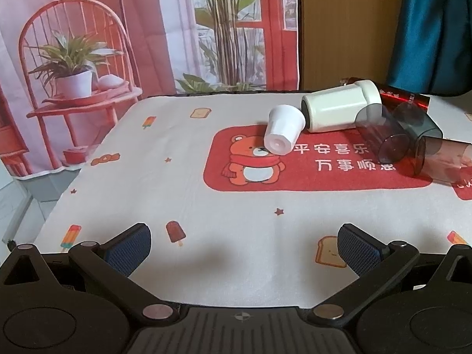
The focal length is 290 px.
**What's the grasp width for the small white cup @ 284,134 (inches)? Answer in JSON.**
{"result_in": 2.1}

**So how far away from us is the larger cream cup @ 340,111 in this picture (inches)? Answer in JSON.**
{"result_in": 18.6}

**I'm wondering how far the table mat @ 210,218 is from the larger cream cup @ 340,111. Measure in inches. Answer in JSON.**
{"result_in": 11.0}

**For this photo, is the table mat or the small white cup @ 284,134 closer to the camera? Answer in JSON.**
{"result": "table mat"}

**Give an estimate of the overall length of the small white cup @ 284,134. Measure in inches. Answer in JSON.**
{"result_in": 3.4}

